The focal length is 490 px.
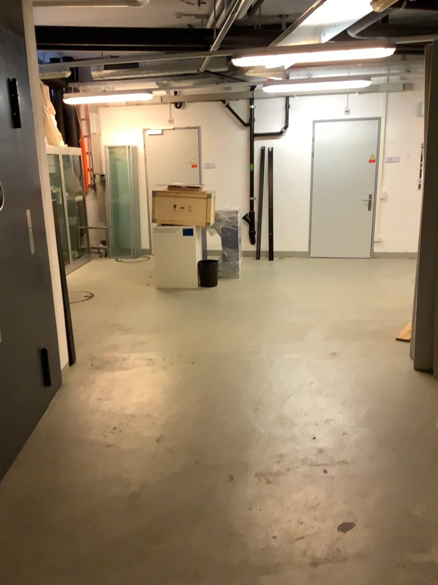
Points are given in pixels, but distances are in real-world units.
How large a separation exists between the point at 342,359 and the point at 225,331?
3.97 feet

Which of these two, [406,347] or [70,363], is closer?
[70,363]

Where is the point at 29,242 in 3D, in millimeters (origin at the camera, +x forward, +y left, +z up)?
(3119, 1208, 280)

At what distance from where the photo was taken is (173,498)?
8.31 feet

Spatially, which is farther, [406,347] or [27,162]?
[406,347]

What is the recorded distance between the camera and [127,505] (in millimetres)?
2488

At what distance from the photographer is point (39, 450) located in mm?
2984

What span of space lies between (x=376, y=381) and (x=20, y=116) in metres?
3.14

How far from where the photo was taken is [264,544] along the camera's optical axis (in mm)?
2207

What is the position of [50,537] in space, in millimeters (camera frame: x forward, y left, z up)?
(2281, 787, -1174)

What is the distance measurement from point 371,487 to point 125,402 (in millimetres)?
1812

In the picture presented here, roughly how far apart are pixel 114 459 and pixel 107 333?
2.12m

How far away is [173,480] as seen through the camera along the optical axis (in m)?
2.68

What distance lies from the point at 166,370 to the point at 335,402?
1.42m

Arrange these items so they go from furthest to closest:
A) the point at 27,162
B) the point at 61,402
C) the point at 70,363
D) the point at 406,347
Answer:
the point at 406,347 → the point at 70,363 → the point at 61,402 → the point at 27,162

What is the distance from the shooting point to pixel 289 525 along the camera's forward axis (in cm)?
232

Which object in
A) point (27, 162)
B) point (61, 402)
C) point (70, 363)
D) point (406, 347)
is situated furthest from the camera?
point (406, 347)

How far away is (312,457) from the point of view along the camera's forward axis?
2.87m

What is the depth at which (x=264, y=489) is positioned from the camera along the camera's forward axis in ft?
8.50

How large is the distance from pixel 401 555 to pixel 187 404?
1.76m

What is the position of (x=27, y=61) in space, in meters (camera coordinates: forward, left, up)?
(3.16, 1.24, 1.46)

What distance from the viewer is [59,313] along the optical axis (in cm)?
384
